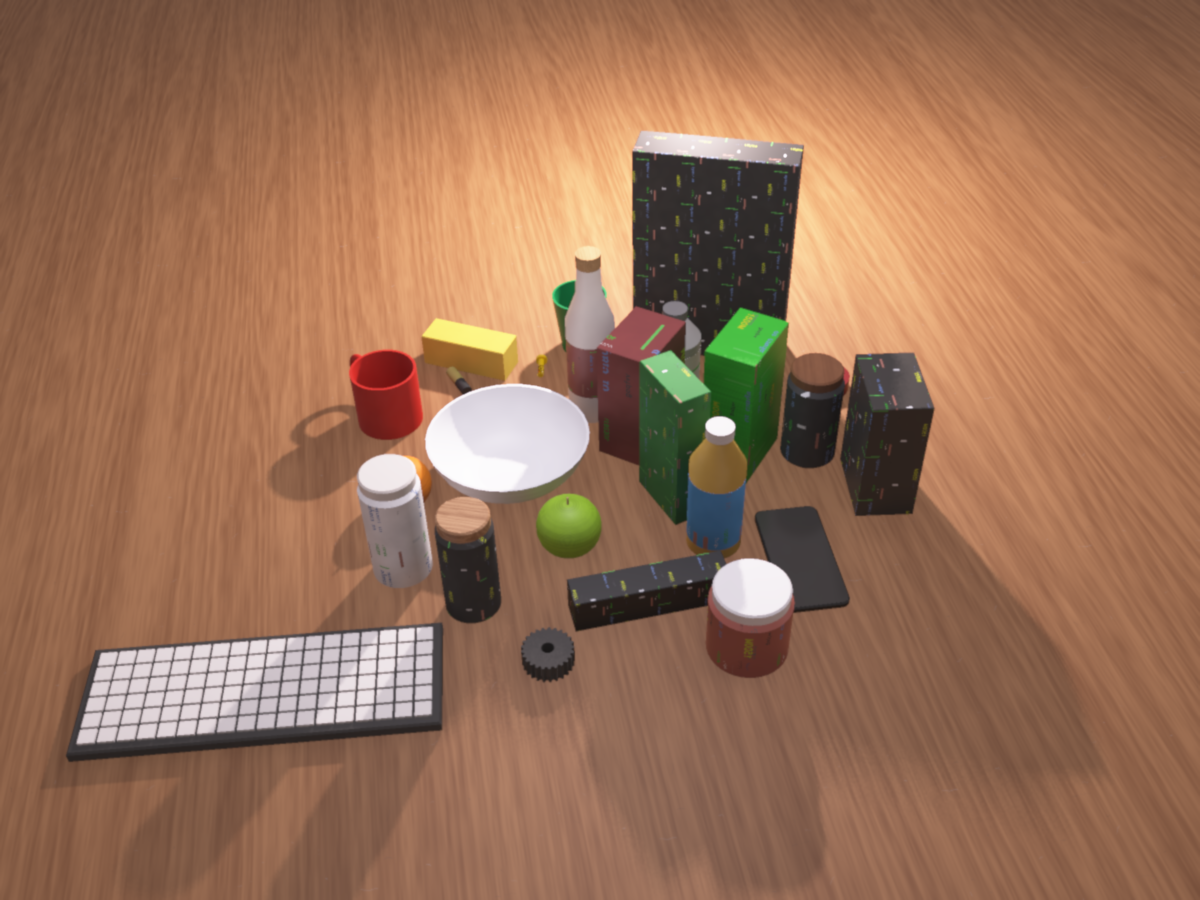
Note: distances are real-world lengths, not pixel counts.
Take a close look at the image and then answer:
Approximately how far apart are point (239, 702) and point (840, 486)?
71.4 centimetres

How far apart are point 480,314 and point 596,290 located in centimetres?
33.6

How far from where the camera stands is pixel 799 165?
1.441 meters

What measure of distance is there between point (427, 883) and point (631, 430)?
0.582 m

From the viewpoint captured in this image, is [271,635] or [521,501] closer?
[271,635]

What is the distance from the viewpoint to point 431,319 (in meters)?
1.727

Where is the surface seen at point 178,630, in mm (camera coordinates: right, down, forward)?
(-447, 192, 1308)

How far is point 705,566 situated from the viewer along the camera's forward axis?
1.305 metres

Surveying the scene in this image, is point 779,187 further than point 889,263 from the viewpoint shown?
No

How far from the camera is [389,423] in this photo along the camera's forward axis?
1.517 m

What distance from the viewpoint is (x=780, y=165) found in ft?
4.741

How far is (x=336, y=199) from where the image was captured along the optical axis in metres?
1.981

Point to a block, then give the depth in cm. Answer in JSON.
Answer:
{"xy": [470, 349], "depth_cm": 160.4}

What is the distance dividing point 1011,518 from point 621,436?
460 millimetres

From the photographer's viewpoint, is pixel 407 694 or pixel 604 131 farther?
pixel 604 131

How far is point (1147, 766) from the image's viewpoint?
116.1 centimetres

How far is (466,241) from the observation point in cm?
187.9

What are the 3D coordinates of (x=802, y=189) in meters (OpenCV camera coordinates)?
(0.325, -0.418, 1.978)
